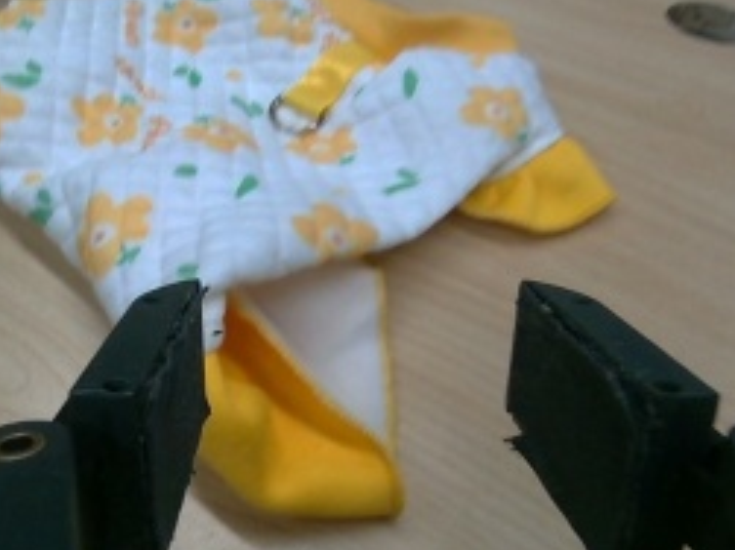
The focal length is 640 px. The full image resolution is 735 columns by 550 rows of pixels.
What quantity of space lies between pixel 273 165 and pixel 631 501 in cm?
17.0

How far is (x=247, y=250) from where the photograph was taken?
171 millimetres

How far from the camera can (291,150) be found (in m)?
0.239

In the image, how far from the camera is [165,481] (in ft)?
0.243

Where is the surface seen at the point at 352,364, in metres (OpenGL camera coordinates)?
(-0.005, -0.027, -0.195)

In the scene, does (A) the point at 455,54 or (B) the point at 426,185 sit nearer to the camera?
(B) the point at 426,185

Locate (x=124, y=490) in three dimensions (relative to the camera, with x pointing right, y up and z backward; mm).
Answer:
(-27, -24, -69)

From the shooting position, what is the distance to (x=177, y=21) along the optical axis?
0.924ft

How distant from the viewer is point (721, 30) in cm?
36.7

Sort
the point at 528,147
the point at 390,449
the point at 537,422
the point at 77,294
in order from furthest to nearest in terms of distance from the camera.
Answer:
the point at 528,147, the point at 77,294, the point at 390,449, the point at 537,422

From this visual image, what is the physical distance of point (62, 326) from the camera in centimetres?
19.5

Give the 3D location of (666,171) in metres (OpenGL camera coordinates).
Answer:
(0.123, 0.043, -0.277)

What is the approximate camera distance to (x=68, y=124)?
0.228m

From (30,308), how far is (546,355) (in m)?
0.172

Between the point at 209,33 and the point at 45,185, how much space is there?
115 mm

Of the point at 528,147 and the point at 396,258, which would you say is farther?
the point at 528,147

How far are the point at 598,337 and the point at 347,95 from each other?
204 mm

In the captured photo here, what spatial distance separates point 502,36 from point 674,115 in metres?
0.091

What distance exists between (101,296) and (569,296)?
132 mm

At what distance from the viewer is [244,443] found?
15.3 cm

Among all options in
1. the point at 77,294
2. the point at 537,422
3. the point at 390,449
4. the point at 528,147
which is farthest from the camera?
the point at 528,147

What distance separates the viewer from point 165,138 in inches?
8.67

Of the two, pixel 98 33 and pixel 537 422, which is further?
pixel 98 33
